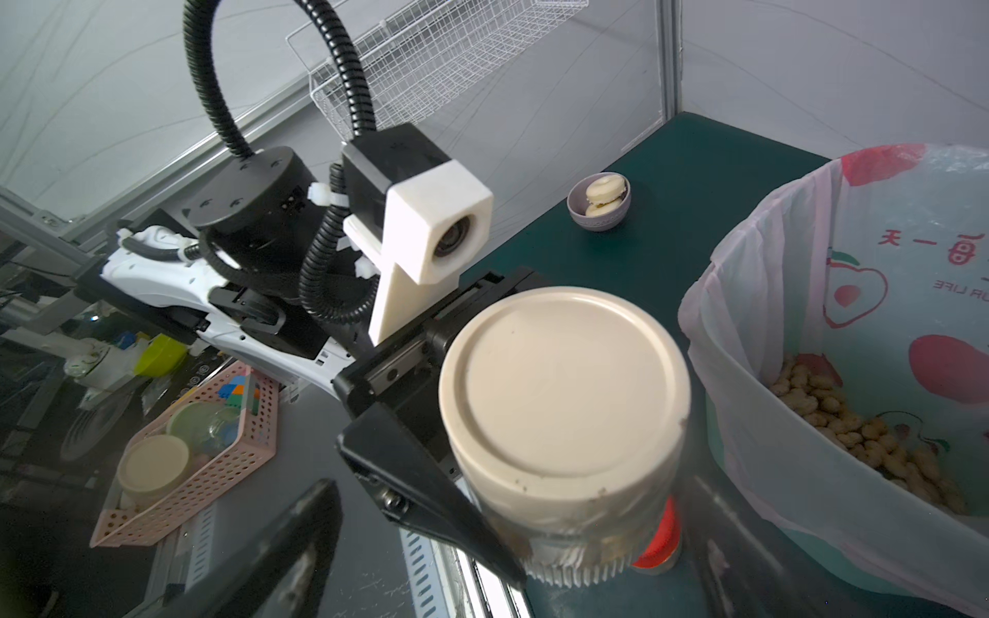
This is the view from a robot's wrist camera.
Prompt: Find the true width of the beige lid at x=564, y=382.
[A] 7.3 cm [B] 14.2 cm
Response: A

Prompt: Which object lies further away from the lens, the pink tray or the beige lid at x=564, y=382?
[A] the beige lid [B] the pink tray
Response: B

